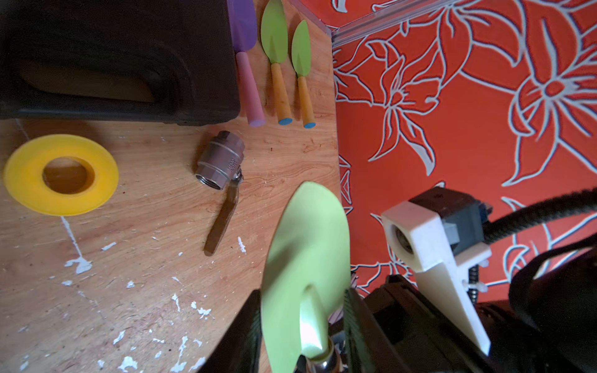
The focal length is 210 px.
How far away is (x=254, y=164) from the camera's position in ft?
1.136

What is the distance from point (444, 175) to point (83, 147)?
0.670 metres

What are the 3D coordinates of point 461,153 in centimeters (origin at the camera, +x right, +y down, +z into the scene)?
(40.0, -6.4, 52.4)

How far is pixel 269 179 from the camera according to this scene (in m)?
0.376

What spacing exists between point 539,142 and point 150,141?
704 millimetres

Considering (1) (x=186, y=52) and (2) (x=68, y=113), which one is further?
(1) (x=186, y=52)

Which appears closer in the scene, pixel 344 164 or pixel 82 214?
pixel 82 214

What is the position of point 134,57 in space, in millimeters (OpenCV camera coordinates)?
(-131, -90, 163)

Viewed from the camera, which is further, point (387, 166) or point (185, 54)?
point (387, 166)

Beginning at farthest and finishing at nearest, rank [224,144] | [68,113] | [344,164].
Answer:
[344,164] → [224,144] → [68,113]

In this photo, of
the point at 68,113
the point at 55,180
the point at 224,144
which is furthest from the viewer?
the point at 224,144

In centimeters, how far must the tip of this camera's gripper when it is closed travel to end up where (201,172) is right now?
19.8

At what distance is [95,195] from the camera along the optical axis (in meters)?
0.170

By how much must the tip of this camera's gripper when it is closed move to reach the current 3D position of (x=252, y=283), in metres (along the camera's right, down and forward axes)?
(-0.081, 0.108, 0.250)

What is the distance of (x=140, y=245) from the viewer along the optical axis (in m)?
0.216

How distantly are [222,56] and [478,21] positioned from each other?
58.4 centimetres

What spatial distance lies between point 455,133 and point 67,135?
675mm

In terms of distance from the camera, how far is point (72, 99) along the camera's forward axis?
0.145 metres

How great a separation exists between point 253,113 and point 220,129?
0.169 feet

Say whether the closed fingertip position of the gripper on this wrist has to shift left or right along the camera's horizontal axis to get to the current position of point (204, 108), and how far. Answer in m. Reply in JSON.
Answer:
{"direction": "left", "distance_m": 0.097}

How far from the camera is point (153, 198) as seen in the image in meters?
0.226

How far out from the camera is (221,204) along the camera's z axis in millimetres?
295

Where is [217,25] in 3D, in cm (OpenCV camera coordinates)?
(-8.8, -15.0, 21.7)

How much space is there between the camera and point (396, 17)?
1.804 ft

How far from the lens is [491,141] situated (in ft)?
1.603

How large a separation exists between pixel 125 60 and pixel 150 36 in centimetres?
2.7

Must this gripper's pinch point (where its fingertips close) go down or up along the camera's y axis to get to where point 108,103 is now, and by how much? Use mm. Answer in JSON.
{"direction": "up", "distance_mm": 106}
